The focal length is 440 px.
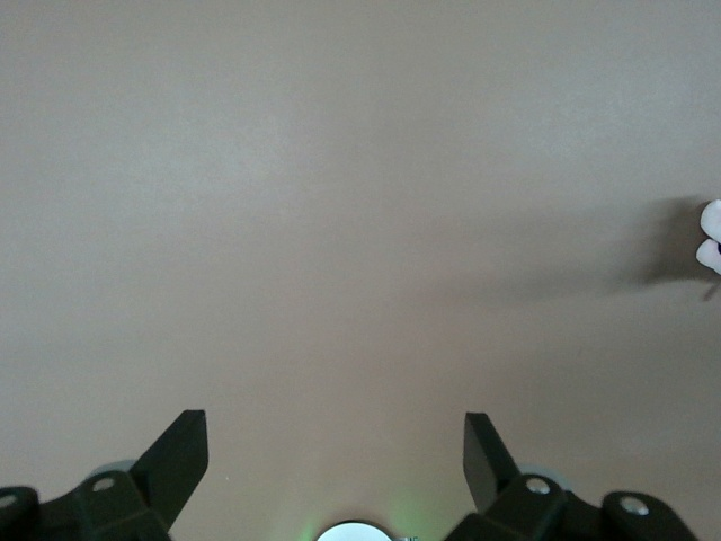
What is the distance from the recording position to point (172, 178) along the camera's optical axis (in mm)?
615

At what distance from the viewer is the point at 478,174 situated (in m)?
0.606

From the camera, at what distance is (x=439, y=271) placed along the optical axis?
634mm

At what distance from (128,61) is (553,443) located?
32.87 inches

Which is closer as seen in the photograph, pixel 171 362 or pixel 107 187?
pixel 107 187

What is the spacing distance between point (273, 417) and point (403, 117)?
48.9 cm

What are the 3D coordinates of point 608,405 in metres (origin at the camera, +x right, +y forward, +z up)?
(0.378, 0.668, -0.200)

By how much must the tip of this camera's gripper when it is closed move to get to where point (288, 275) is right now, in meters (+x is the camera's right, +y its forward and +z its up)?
(-0.099, 0.475, 0.062)

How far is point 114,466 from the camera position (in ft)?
2.323

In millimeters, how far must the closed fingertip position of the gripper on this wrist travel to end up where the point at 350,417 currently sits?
541

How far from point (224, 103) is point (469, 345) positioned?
491 millimetres

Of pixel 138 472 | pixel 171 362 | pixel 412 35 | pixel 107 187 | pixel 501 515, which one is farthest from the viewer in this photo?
pixel 171 362

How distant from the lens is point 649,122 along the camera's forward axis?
58.7 cm

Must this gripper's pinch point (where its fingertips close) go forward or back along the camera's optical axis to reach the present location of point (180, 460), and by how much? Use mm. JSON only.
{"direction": "back", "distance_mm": 33}

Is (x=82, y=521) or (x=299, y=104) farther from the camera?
(x=299, y=104)

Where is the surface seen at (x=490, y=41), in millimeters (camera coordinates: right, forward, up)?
(168, 574, 310)

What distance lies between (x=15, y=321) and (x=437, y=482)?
27.76 inches

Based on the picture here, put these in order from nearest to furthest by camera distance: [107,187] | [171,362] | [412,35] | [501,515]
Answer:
[501,515]
[412,35]
[107,187]
[171,362]

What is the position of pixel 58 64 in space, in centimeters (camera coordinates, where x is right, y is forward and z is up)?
(-41.6, 58.9, 28.6)

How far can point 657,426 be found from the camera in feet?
2.207

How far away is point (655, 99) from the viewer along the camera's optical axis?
0.581 meters

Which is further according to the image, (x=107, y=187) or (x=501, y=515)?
(x=107, y=187)

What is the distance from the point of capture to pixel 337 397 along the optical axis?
675 mm

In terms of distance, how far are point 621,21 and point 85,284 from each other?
833 mm

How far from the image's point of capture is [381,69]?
1.911ft

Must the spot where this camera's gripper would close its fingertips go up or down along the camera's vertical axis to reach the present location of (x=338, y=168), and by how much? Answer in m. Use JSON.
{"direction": "up", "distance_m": 0.211}

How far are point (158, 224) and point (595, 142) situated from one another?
2.052ft
